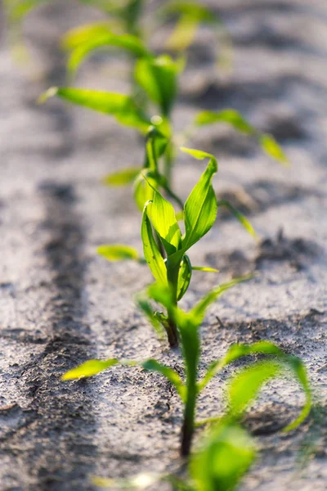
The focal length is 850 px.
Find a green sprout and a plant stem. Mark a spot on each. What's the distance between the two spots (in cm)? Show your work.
Green sprout: pixel (192, 353), depth ≈ 44.9 cm
Plant stem: pixel (174, 303), depth ≈ 50.7 cm
Offset across the image ≈ 2.4 cm
Depth offset = 50.7 − 44.9 = 5.8 cm
Distance = √(offset across the image² + depth offset²) = √(2.4² + 5.8²) = 6.3 cm
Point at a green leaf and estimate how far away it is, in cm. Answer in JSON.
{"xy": [103, 105], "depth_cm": 64.9}
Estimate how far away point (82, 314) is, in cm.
60.1
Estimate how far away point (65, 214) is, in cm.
75.1
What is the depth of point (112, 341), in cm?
57.1
